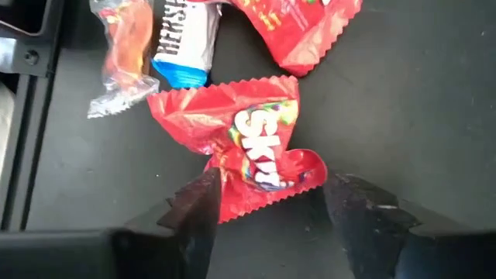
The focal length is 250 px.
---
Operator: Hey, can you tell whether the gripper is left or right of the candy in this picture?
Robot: right
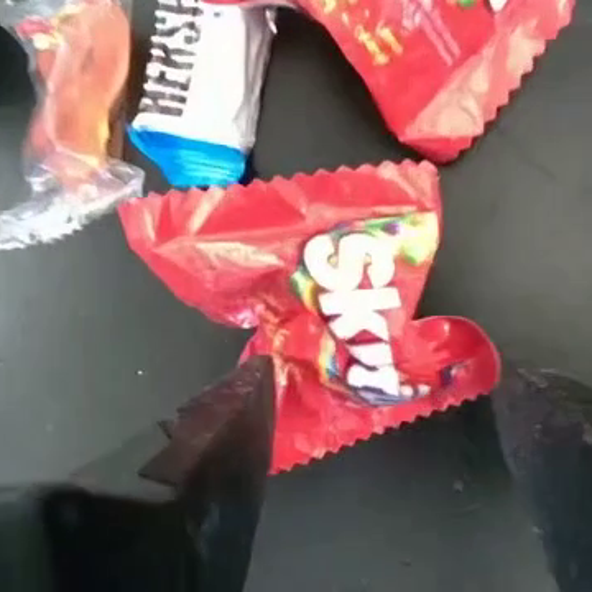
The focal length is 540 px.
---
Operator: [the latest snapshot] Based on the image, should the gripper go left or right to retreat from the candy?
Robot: right
